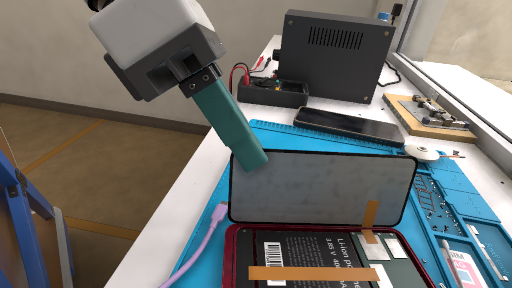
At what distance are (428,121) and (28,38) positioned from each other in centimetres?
223.3

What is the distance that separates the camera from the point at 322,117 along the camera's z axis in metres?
0.449

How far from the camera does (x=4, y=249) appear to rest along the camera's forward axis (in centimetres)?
56.2

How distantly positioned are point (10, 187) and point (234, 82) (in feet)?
3.917

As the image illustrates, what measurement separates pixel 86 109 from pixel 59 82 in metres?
0.236

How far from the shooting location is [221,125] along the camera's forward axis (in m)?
0.194

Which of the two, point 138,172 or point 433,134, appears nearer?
point 433,134

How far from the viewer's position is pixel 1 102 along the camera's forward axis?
1998 millimetres

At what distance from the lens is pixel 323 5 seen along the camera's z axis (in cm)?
134.4

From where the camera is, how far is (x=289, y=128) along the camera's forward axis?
0.427 m

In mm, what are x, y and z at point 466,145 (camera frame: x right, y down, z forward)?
(342, 2, 437)

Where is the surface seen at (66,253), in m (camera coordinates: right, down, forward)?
(-0.608, 0.351, 0.862)

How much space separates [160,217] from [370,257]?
0.191 m

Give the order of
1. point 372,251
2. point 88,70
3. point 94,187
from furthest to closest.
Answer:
point 88,70, point 94,187, point 372,251

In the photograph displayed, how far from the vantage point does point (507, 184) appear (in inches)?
13.88

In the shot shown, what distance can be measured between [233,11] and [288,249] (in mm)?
1447

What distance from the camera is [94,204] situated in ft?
4.068

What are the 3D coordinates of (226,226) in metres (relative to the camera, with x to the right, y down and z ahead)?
(-0.027, 0.077, 0.249)

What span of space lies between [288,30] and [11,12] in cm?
201.3

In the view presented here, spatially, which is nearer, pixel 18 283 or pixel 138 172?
pixel 18 283

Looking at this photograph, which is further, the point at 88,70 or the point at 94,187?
the point at 88,70

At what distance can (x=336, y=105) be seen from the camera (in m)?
0.535

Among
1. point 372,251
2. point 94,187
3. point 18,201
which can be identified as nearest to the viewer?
point 372,251
